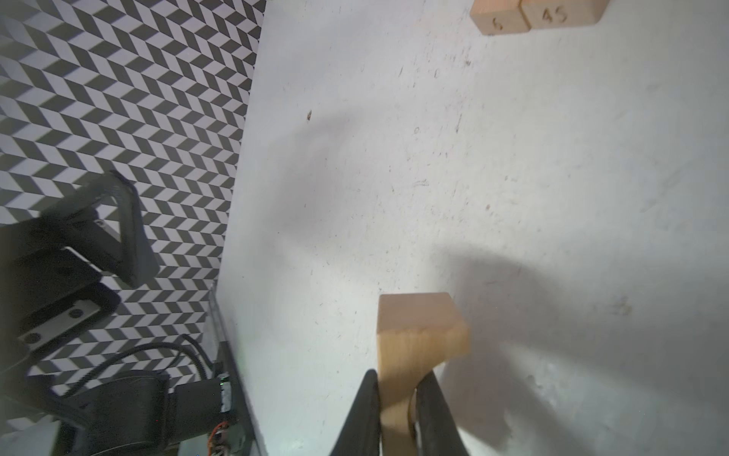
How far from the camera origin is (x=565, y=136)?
8.9cm

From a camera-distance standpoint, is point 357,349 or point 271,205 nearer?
point 357,349

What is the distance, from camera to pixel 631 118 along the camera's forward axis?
0.253 ft

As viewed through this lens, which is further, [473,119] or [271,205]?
[271,205]

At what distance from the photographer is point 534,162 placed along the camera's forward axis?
0.313 feet

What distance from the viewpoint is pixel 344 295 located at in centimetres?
17.2

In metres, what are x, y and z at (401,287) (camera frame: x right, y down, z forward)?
(0.012, 0.026, 0.136)

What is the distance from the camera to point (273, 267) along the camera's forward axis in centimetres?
26.7

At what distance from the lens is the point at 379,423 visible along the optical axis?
7.9cm

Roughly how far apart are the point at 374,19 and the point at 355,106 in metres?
0.06

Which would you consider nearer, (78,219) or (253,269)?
(78,219)

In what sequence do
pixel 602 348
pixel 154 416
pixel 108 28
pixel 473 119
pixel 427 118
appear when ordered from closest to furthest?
pixel 602 348
pixel 473 119
pixel 427 118
pixel 154 416
pixel 108 28

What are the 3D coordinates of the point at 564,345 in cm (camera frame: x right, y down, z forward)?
(6.0, 3.3, 8.3)

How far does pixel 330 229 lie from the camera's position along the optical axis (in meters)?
0.19

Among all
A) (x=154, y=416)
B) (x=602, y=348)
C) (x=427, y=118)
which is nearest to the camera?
(x=602, y=348)

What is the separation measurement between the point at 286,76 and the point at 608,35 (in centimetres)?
32.2

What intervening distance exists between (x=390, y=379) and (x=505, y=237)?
0.214 ft

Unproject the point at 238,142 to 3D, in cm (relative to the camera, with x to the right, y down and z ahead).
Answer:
(-31.8, -19.7, 57.0)

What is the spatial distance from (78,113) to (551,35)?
660mm

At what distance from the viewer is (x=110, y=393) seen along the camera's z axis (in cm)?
27.6

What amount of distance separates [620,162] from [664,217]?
0.02 m

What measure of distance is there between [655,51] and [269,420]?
32.5 cm

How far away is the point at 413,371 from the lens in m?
0.08
